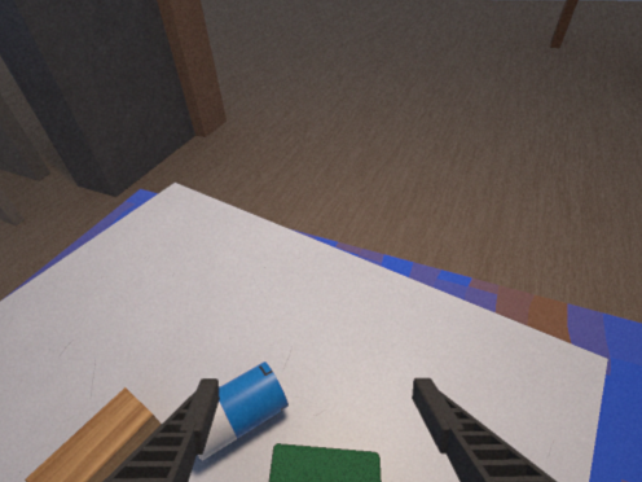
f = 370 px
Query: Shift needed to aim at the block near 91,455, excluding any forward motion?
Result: Left by 0.130 m and down by 0.080 m
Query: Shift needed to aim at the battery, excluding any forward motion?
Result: Left by 0.038 m and down by 0.053 m
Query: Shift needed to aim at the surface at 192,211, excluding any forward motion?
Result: Left by 0.121 m and up by 0.038 m
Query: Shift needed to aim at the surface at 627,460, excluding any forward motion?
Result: Right by 0.185 m and down by 0.078 m
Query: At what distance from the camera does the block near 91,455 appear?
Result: 0.222 m
